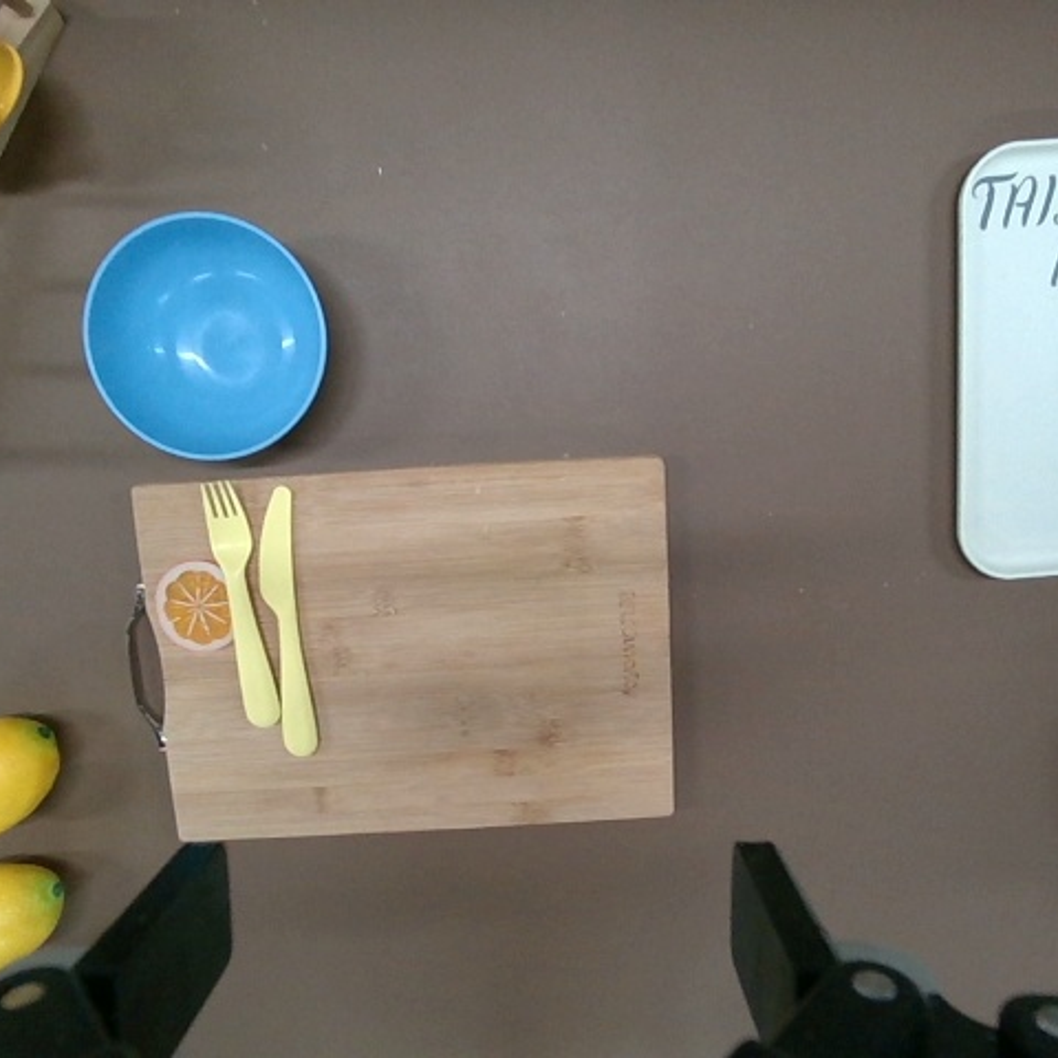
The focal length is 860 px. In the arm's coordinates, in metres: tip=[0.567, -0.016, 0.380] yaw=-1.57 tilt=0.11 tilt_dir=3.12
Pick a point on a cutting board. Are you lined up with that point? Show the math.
Cutting board: pixel (488, 607)
Spot straight below the gripper: (520, 523)
Gap right in the picture: about -0.021 m
Gap up in the picture: about -0.053 m
Picture right, in the arm's axes = (cos(yaw), sin(yaw)) = (cos(-1.57), sin(-1.57)) = (0.001, -1.000)
Picture up, in the arm's axes = (-sin(yaw), cos(yaw)) = (1.000, 0.001)
Move = gap right * picture right + gap up * picture up = -0.021 * (0.001, -1.000) + (-0.053) * (1.000, 0.001) = (-0.053, 0.021) m
Goal = tip + move = (0.567, -0.016) + (-0.053, 0.021) = (0.514, 0.005) m
Length of the move = sqrt((-0.053)^2 + 0.021^2) = 0.057 m
Lined up (within 0.02 m)? 0.057 >= 0.02, so no
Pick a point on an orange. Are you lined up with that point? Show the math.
Orange: pixel (192, 605)
Spot straight below the gripper: (520, 523)
Gap right in the picture: about -0.206 m
Gap up in the picture: about -0.047 m
Picture right, in the arm's axes = (cos(yaw), sin(yaw)) = (cos(-1.57), sin(-1.57)) = (0.001, -1.000)
Picture up, in the arm's axes = (-sin(yaw), cos(yaw)) = (1.000, 0.001)
Move = gap right * picture right + gap up * picture up = -0.206 * (0.001, -1.000) + (-0.047) * (1.000, 0.001) = (-0.047, 0.206) m
Goal = tip + move = (0.567, -0.016) + (-0.047, 0.206) = (0.520, 0.190) m
Length of the move = sqrt((-0.047)^2 + 0.206^2) = 0.211 m
Lined up (within 0.02 m)? 0.211 >= 0.02, so no
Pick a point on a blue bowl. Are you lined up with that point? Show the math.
Blue bowl: pixel (203, 314)
Spot straight below the gripper: (520, 523)
Gap right in the picture: about -0.184 m
Gap up in the picture: about 0.129 m
Picture right, in the arm's axes = (cos(yaw), sin(yaw)) = (cos(-1.57), sin(-1.57)) = (0.001, -1.000)
Picture up, in the arm's axes = (-sin(yaw), cos(yaw)) = (1.000, 0.001)
Move = gap right * picture right + gap up * picture up = -0.184 * (0.001, -1.000) + 0.129 * (1.000, 0.001) = (0.129, 0.184) m
Goal = tip + move = (0.567, -0.016) + (0.129, 0.184) = (0.696, 0.168) m
Length of the move = sqrt(0.129^2 + 0.184^2) = 0.225 m
Lined up (within 0.02 m)? 0.225 >= 0.02, so no
